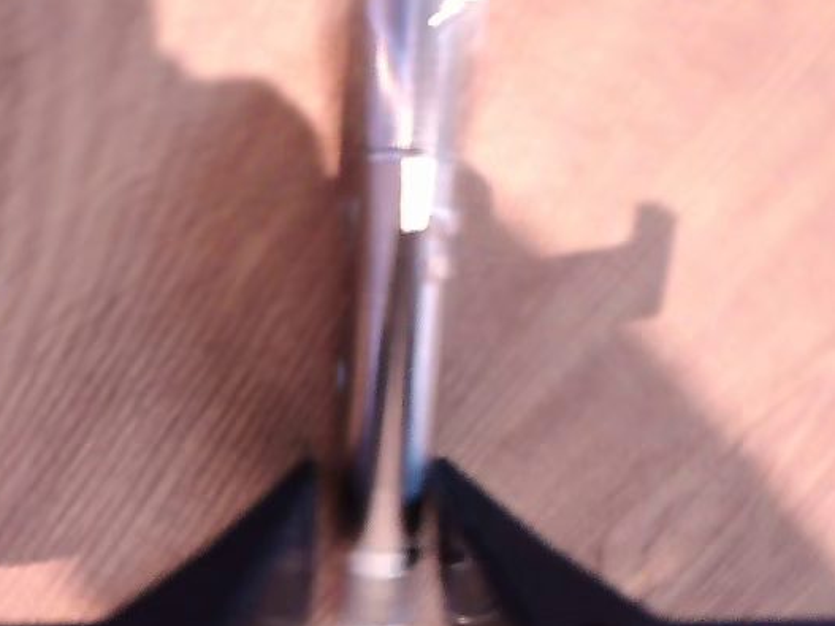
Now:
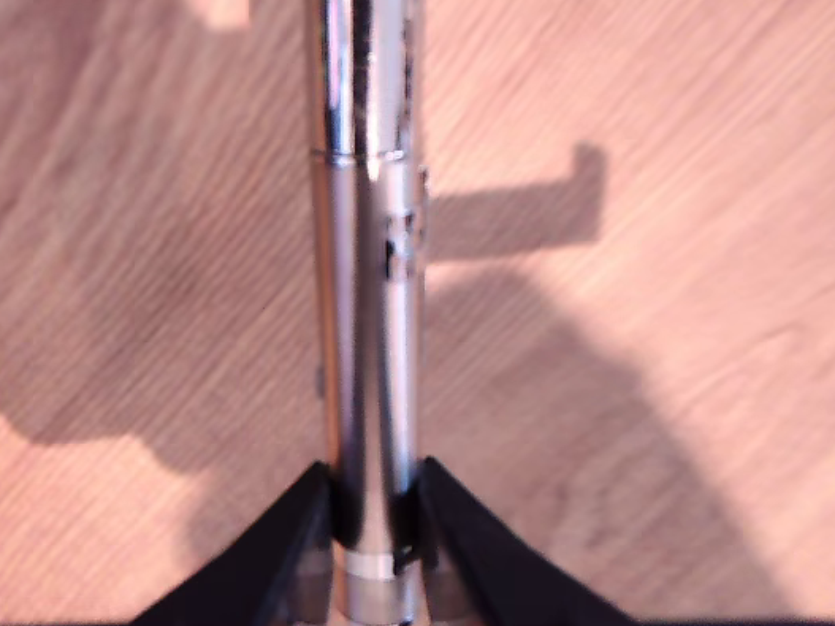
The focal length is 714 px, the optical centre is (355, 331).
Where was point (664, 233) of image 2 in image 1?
[694, 246]
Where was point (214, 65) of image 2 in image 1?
[88, 124]
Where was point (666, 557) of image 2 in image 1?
[725, 601]
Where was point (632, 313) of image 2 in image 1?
[662, 344]
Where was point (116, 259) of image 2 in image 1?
[12, 375]
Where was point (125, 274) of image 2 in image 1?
[27, 391]
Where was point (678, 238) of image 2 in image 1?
[712, 249]
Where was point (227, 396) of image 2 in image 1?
[181, 509]
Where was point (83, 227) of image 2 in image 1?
out of view
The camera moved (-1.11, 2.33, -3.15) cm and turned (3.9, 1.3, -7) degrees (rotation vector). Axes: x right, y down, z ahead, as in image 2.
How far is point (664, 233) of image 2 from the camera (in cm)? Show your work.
In image 1: (694, 246)
Lens distortion: small
Without the rotation = (694, 246) rotated by (-3.9, -1.3, 7) degrees = (678, 336)
Shift in y = 336 − 233 = 103 px
Pixels from centre = 336 − 331 = 5 px
Depth = (focal length × move down − pixels from centre × move ahead) ÷ shift = (714 × 2.33 − 5 × (-3.15)) ÷ 103 = (1663.62 − (-15.75)) ÷ 103 = 1679.37 ÷ 103 = 16.3 cm
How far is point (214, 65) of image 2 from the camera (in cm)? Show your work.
In image 1: (88, 124)
Lens distortion: small
Without the rotation = (88, 124) rotated by (-3.9, -1.3, 7) degrees = (99, 143)
Shift in x = 99 − 214 = -115 px
Pixels from centre = 99 − 355 = -256 px
Depth = (focal length × move right − pixels from centre × move ahead) ÷ shift = (714 × (-1.11) − (-256) × (-3.15)) ÷ (-115) = (-792.54 − 806.4) ÷ (-115) = -1598.94 ÷ (-115) = 13.9 cm
